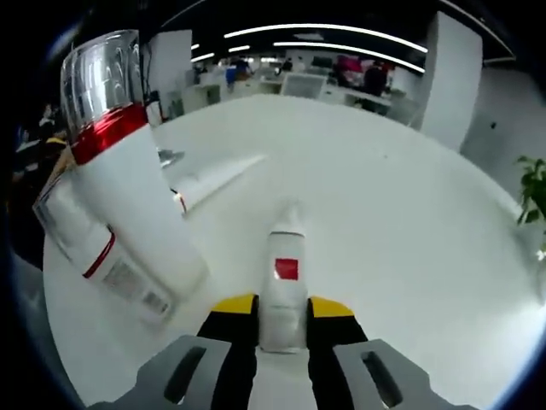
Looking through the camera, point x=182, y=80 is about 96.9in away.
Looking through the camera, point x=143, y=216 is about 2.6in away.
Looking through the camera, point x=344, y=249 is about 6.2in away.
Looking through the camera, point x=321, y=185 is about 8.9in away.
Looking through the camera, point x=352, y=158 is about 11.6in away.
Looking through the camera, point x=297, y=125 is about 16.0in away.
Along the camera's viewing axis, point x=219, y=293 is 4.8in out.
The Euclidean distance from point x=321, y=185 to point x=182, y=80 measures 159.6in.
